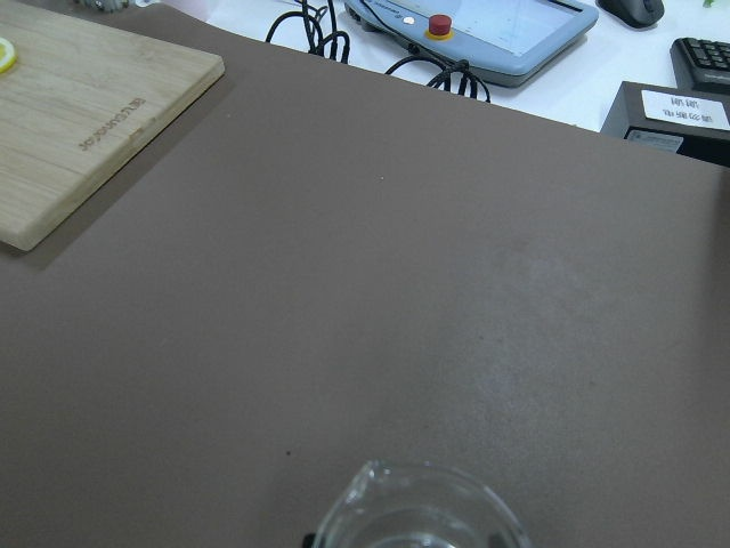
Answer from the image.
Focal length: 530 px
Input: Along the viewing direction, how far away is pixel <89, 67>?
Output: The camera is 45.8 centimetres from pixel <89, 67>.
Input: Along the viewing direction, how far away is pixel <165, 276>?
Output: The camera is 34.1 centimetres from pixel <165, 276>.
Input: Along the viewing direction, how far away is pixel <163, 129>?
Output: The camera is 43.3 centimetres from pixel <163, 129>.
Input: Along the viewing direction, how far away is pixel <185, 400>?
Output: The camera is 29.0 centimetres from pixel <185, 400>.
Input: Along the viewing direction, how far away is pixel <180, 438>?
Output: The camera is 27.6 centimetres from pixel <180, 438>.
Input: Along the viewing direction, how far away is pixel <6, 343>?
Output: The camera is 30.9 centimetres from pixel <6, 343>.
